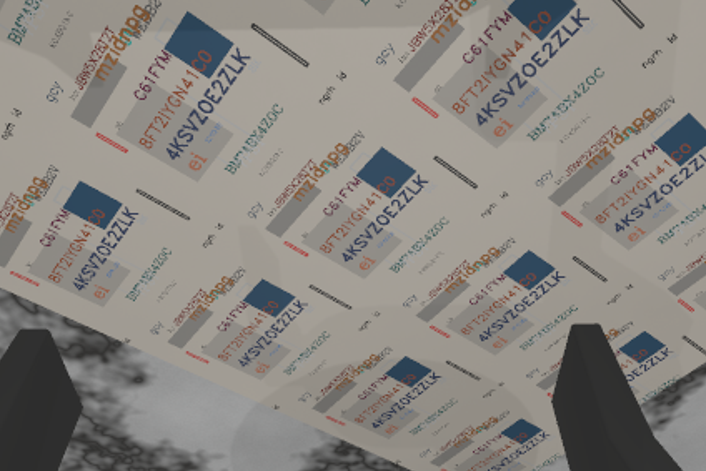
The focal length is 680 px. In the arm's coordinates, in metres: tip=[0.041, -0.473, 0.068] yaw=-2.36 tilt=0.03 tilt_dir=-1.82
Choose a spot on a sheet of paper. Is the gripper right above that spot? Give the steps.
Sheet of paper: pixel (343, 130)
Going straight down, the gripper lands at: (324, 136)
Offset right in the picture ≈ 0.006 m
Offset up in the picture ≈ 0.001 m
Picture right, in the arm's axes = (cos(yaw), sin(yaw)) = (cos(-2.36), sin(-2.36)) = (-0.710, -0.704)
Picture up, in the arm's axes = (-sin(yaw), cos(yaw)) = (0.704, -0.710)
Move = offset right × picture right + offset up × picture up = 0.006 × (-0.710, -0.704) + 0.001 × (0.704, -0.710) = (-0.004, -0.005) m
New position = tip + move = (0.041, -0.473) + (-0.004, -0.005) = (0.037, -0.478) m
Distance to move = √((-0.004)² + (-0.005)²) = 0.006 m
Lined up (within 0.02 m)? 0.006 < 0.02, so yes
